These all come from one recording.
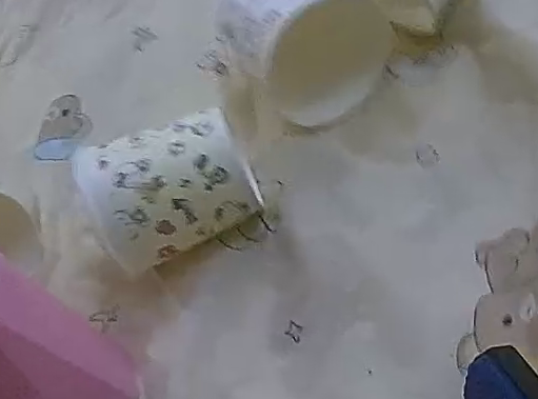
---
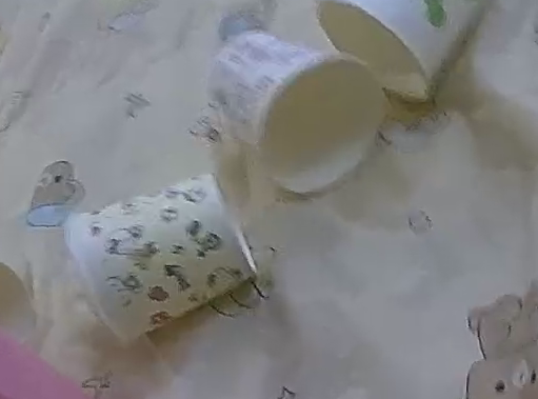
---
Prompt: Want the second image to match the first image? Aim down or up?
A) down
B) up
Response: A) down

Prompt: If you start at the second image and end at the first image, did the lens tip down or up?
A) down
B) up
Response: A) down

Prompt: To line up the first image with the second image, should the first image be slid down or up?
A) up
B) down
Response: B) down

